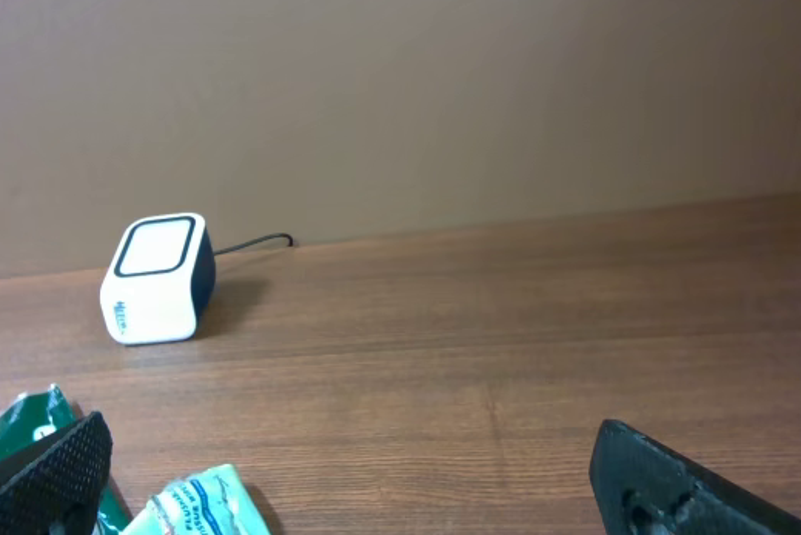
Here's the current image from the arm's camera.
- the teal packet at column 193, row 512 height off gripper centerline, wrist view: down: 0.150 m
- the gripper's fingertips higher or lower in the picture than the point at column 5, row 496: higher
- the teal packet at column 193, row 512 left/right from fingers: left: 0.080 m
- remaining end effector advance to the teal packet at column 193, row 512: 0.103 m
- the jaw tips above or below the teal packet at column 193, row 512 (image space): above
